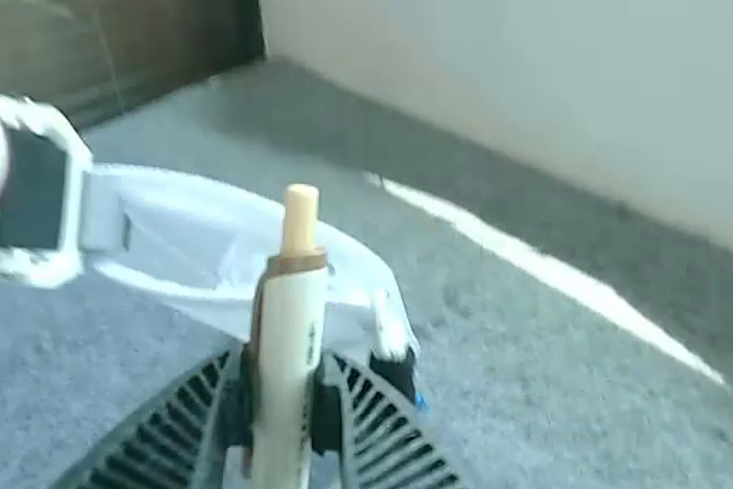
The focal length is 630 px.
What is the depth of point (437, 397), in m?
0.377
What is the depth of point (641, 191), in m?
0.500
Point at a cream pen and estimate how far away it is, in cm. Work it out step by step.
Location: (281, 373)
Opposite edges: (254, 382), (311, 386)
Span in the image = √((311 − 254)² + (386 − 382)²) = 57 px
Actual span ≈ 1.1 cm
Depth = focal length × actual span / span in the image = 630 × 1.1 / 57 = 12.2 cm
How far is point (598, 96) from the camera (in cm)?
49.0
